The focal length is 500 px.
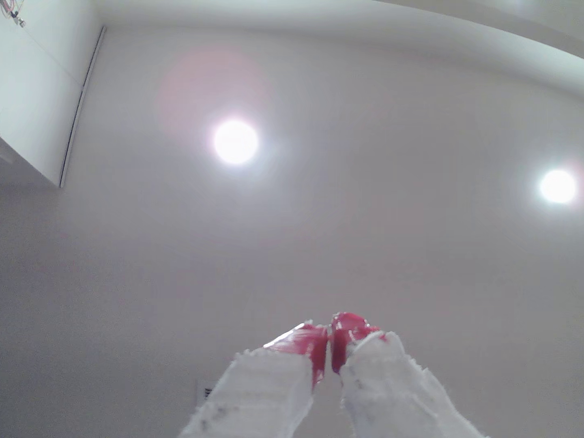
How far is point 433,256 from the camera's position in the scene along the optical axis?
1.073 metres

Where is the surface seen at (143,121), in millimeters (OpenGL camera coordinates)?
(-329, 219, -1054)

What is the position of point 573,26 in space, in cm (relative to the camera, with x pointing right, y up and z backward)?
(76.8, 53.1, -104.3)

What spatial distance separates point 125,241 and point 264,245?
29.2 centimetres

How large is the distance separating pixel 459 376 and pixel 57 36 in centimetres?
111.3

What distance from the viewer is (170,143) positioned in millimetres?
1052

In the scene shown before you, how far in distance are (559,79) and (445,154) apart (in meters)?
0.467

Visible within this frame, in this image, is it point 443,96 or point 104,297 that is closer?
point 104,297

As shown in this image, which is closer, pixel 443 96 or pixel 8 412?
pixel 8 412

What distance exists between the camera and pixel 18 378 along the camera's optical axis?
2.979 ft

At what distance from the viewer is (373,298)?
1.038 metres

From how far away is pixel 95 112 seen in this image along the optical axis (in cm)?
104.6

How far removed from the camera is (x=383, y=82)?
1144 mm

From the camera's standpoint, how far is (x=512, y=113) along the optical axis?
3.870 feet

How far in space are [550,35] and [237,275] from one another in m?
0.971

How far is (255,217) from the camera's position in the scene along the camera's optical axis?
3.417ft

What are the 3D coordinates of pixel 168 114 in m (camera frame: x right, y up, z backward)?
(-0.274, 0.233, -1.064)

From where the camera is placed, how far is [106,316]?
964 millimetres

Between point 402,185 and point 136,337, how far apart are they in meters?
0.663

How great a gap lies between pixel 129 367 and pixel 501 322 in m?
0.837

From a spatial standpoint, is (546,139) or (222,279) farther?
(546,139)
